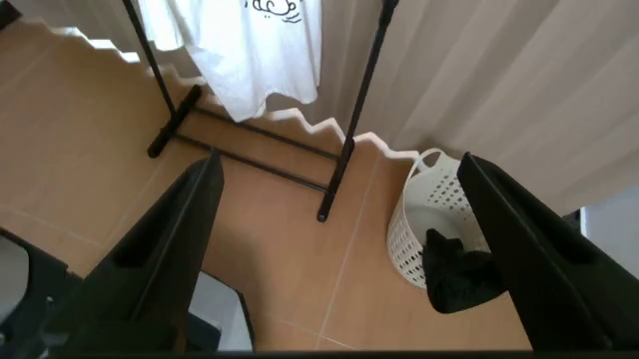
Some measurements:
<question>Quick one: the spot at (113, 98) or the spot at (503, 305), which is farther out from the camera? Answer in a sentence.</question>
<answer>Comparing how far the spot at (503, 305) and the spot at (113, 98) are from the camera, the farther is the spot at (113, 98).</answer>
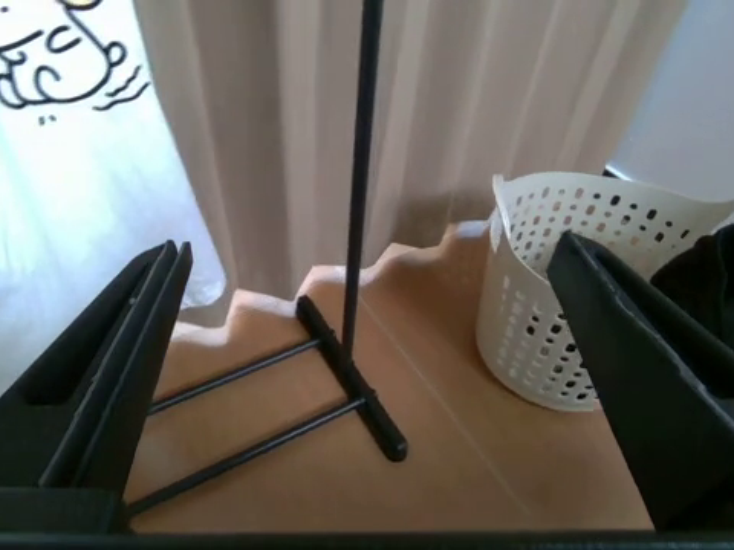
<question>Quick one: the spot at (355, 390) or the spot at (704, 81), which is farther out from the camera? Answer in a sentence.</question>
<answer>Comparing how far the spot at (704, 81) and the spot at (355, 390) are from the camera, the farther is the spot at (704, 81).</answer>
